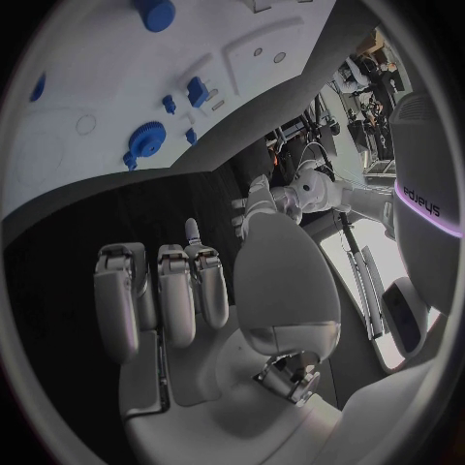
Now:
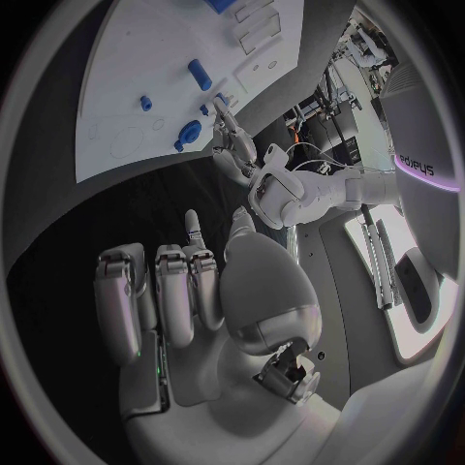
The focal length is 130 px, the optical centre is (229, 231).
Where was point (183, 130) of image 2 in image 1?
[135, 135]
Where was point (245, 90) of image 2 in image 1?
[236, 87]
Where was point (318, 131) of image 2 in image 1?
[298, 153]
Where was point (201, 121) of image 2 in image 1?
[166, 124]
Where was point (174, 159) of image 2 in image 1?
[130, 178]
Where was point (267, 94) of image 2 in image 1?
[259, 104]
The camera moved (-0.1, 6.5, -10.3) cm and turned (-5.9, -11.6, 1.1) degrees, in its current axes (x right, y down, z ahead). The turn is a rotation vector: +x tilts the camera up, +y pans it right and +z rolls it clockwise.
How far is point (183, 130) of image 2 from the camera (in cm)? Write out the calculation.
In image 1: (135, 135)
Lens distortion: too large to triangulate
Estimated depth ~ 24.9 cm
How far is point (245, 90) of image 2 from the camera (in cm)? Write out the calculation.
In image 1: (236, 87)
Lens distortion: too large to triangulate
Estimated depth ~ 24.4 cm
